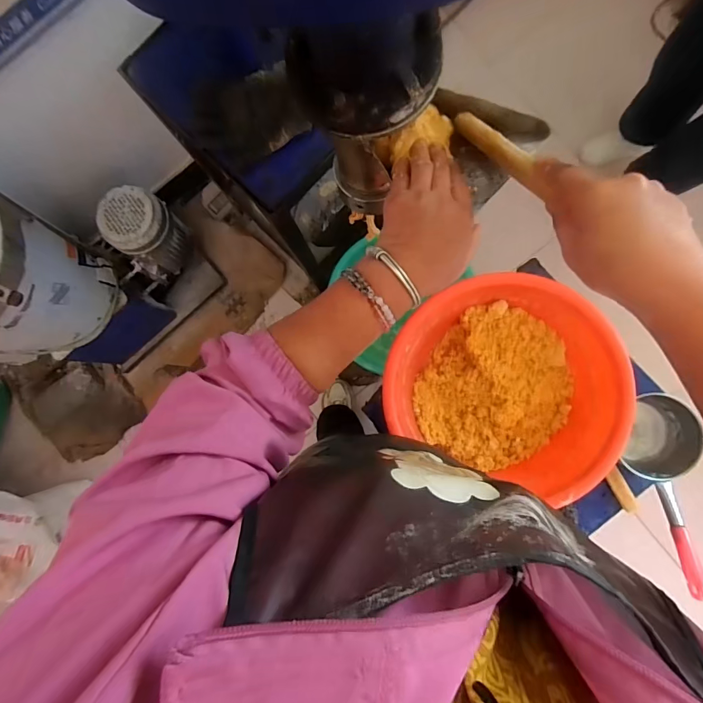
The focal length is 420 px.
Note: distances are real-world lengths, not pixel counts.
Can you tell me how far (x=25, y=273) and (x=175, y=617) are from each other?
0.84 m

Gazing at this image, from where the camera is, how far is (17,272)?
757mm

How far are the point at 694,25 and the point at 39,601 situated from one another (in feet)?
4.63

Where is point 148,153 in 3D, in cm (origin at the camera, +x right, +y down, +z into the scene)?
(-61.5, -59.9, 127.2)

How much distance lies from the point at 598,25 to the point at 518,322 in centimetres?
129.4

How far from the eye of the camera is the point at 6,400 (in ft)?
4.38

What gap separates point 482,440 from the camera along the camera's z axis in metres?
0.86

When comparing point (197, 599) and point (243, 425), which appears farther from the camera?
point (243, 425)

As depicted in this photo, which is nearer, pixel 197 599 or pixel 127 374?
pixel 197 599

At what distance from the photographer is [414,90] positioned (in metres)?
0.36

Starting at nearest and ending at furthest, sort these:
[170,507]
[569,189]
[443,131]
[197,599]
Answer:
[197,599] → [170,507] → [569,189] → [443,131]

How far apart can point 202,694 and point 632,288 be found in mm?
322

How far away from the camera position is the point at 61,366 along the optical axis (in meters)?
1.37

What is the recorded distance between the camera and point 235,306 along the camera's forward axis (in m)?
1.42

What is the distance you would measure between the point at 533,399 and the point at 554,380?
2.55 inches

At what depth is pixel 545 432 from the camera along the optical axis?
0.86 meters

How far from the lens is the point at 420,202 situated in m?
0.36

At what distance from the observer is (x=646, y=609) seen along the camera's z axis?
9.90 inches

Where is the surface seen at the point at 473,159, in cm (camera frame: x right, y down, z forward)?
(12.3, -19.4, 42.6)

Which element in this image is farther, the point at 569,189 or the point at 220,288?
the point at 220,288

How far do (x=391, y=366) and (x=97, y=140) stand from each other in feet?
3.38

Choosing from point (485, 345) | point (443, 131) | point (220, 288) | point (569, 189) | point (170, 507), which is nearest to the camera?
point (170, 507)

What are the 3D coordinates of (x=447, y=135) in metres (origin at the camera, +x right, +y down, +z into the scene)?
(0.096, -0.217, 0.423)
